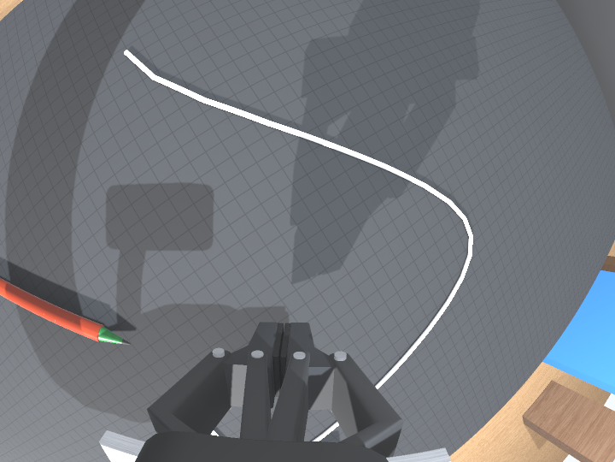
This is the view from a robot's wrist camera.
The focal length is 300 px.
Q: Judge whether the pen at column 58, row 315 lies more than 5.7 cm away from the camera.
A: yes
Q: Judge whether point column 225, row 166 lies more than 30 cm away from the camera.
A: no
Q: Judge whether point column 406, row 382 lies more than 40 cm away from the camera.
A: no
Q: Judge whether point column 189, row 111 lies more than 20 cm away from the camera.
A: no
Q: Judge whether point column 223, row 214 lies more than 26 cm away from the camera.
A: no
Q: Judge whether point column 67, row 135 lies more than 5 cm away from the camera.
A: yes
